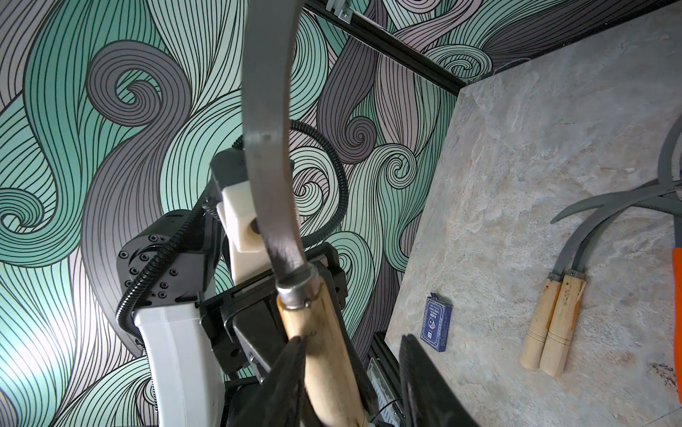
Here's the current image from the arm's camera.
Compute the depth difference, point (x=83, y=54) minus point (x=151, y=290). Roughly is fine. Reply in plain English. Answer: Point (x=83, y=54) is farther by 10 in.
How far away does point (x=452, y=152) sit from the point where this was shot? Roughly is fine. Reply in plain English. Answer: Approximately 25 in.
I want the one farther from the camera, point (x=434, y=346) or point (x=404, y=224). Reply in plain English. Answer: It's point (x=404, y=224).
Where along the depth axis is point (x=364, y=60), counting from the camera? Roughly is fine. Reply in plain English. Answer: The camera is 24 in from point (x=364, y=60).
